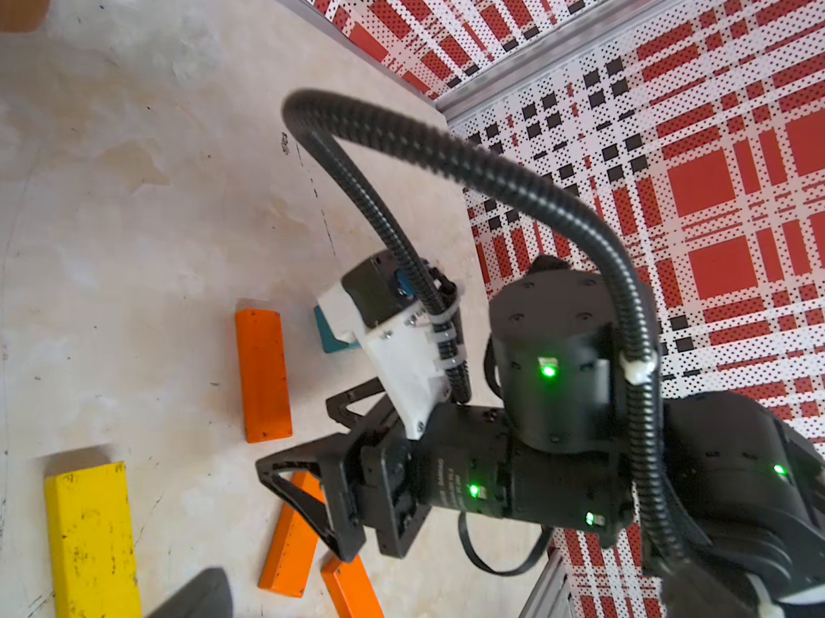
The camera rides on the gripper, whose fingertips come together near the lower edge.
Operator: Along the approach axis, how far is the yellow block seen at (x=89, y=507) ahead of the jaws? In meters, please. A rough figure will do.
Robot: About 0.09 m
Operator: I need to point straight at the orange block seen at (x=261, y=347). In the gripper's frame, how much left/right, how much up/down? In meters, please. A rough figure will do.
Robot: 0.13 m to the left, 0.06 m down
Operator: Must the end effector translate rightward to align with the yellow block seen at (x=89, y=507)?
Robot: No
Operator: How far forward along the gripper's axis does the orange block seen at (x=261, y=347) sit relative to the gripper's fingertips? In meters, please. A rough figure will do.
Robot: About 0.22 m
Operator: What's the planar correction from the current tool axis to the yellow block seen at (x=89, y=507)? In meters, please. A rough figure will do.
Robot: 0.17 m to the left, 0.08 m down
